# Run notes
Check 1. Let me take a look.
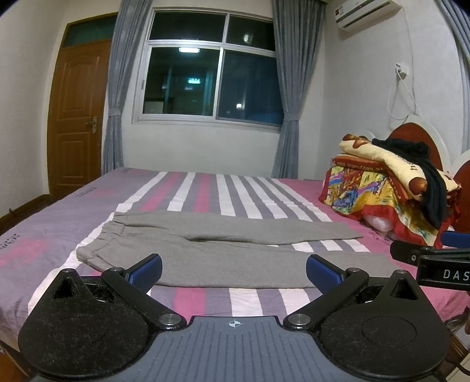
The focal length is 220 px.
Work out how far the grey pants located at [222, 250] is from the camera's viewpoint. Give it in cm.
Roughly 54.3cm
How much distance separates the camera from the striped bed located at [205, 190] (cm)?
Roughly 107.7cm
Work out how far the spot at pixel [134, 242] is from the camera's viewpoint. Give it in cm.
Roughly 51.4cm
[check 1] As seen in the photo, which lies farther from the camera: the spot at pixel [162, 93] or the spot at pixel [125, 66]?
The spot at pixel [162, 93]
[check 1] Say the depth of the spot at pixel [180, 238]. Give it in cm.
Roughly 57.5cm
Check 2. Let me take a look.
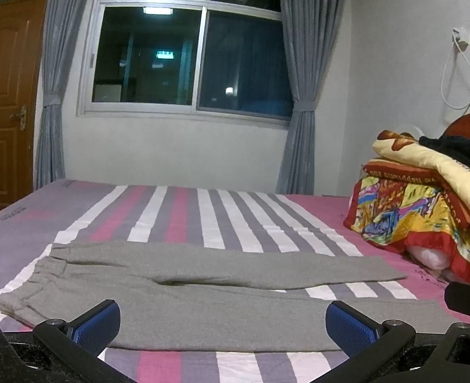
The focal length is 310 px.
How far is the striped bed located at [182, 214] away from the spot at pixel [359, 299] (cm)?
Roughly 65.2cm
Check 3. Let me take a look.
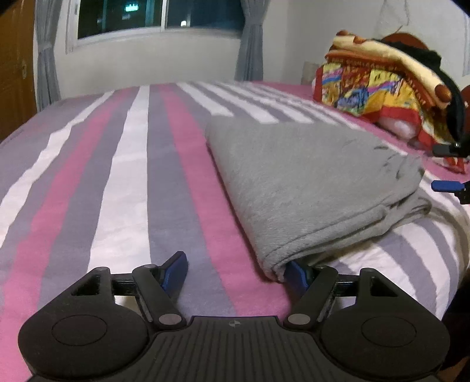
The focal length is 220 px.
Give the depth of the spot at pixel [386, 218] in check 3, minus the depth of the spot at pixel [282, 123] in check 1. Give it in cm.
-201.1cm
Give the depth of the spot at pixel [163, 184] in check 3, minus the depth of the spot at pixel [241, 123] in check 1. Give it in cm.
-193.6cm
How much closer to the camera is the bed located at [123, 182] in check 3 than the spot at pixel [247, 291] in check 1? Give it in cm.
18.9cm
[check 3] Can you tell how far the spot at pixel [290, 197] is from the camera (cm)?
Roughly 15.7cm
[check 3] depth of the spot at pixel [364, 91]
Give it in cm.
Roughly 64.5cm
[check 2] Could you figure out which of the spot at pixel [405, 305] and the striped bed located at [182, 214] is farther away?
The striped bed located at [182, 214]
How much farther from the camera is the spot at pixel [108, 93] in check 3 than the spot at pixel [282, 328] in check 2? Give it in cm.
32.5cm
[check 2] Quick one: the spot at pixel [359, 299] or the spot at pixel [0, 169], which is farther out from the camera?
The spot at pixel [0, 169]
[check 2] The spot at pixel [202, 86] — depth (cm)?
Roughly 222.5cm
